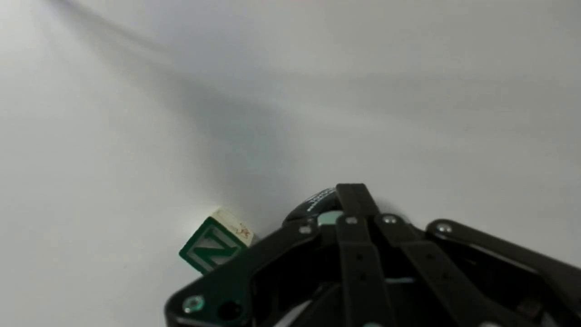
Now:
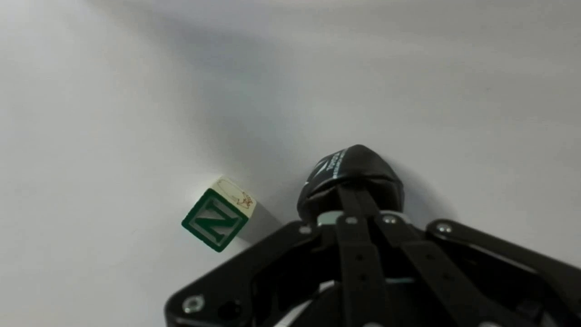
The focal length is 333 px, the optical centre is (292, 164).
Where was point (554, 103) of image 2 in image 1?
[527, 139]
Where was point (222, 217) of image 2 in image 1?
[221, 246]
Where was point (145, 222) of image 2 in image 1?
[136, 257]
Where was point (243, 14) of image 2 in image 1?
[245, 57]
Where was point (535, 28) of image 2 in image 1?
[504, 73]
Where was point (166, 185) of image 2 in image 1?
[161, 218]
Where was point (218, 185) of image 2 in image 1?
[217, 214]
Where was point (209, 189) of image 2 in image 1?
[209, 217]
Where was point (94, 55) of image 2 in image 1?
[101, 90]
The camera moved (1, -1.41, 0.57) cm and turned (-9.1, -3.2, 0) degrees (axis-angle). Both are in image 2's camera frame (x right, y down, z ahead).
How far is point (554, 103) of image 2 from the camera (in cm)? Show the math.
Match in image 1: (527, 139)
Lens distortion: small
Without the rotation = (527, 139) rotated by (9.1, 3.2, 0) degrees = (563, 82)
Shift in y = 82 − 103 = -21 px
Pixels from centre = 82 − 164 = -82 px
Depth = (focal length × move down − pixels from centre × move ahead) / shift = (333 × (-1.41) − (-82) × 0.57) / (-21) = (-469.53 − (-46.74)) / (-21) = -422.79 / (-21) = 20.1 cm
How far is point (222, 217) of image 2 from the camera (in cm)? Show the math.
Match in image 1: (221, 246)
Lens distortion: small
Without the rotation = (221, 246) rotated by (9.1, 3.2, 0) degrees = (242, 191)
Shift in y = 191 − 217 = -26 px
Pixels from centre = 191 − 164 = 27 px
Depth = (focal length × move down − pixels from centre × move ahead) / shift = (333 × (-1.41) − 27 × 0.57) / (-26) = (-469.53 − 15.39) / (-26) = -484.92 / (-26) = 18.7 cm
